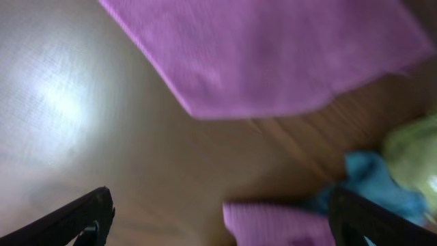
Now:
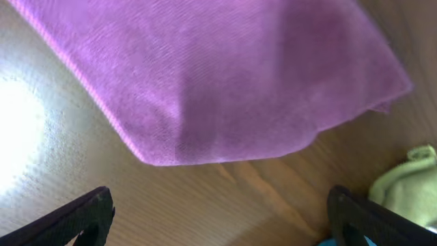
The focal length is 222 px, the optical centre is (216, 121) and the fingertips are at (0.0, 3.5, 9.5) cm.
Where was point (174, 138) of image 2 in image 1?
[213, 98]
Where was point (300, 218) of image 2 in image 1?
[316, 165]
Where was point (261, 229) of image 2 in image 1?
[281, 173]
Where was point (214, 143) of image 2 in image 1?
[244, 101]
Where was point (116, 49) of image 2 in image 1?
[171, 32]
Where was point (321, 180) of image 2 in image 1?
[337, 134]
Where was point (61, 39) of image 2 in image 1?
[133, 28]
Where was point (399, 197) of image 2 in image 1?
[412, 152]
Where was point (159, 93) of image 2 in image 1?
[202, 64]
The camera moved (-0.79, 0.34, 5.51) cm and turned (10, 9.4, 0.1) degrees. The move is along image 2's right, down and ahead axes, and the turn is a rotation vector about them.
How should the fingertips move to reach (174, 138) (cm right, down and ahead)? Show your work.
In image 1: (213, 98)
Lens distortion: small
Corrected for the turn = (213, 98) rotated by (-10, -9.4, -0.1) degrees = (176, 137)
Disparity in x = 176 - 174 = 2 px, too small to triangulate
Depth ≈ 18.0 cm
Right of the camera = (x - centre x) · depth / focal length = (174 - 216) · 18.0 / 222 = -3.4 cm
Down from the camera = (y - centre y) · depth / focal length = (138 - 121) · 18.0 / 222 = 1.4 cm
From the fingertips = (right, down, depth) - fingertips = (-3.4, 1.4, 18.0) - (0.0, 3.5, 9.5) = (-3.4, -2.1, 8.5) cm
Is that point where the fingertips would close? no
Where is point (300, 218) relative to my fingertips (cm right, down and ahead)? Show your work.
In image 1: (316, 165)
Lens distortion: small
Corrected for the turn = (316, 165) rotated by (-10, -9.4, -0.1) degrees = (279, 203)
Disparity in x = 279 - 300 = -21 px
Pixels from centre = 279 - 216 = 63 px
Depth = (focal length · move right - pixels from centre · move ahead) / disparity = (222 · (-0.79) - 63 · 5.51) / (-21) = (-175.38 - 347.13) / (-21) = -522.51 / (-21) = 24.9 cm
Right of the camera = (x - centre x) · depth / focal length = (300 - 216) · 24.9 / 222 = 9.4 cm
Down from the camera = (y - centre y) · depth / focal length = (218 - 121) · 24.9 / 222 = 10.9 cm
From the fingertips = (right, down, depth) - fingertips = (9.4, 10.9, 24.9) - (0.0, 3.5, 9.5) = (9.4, 7.4, 15.4) cm
Is that point where the fingertips would close? no
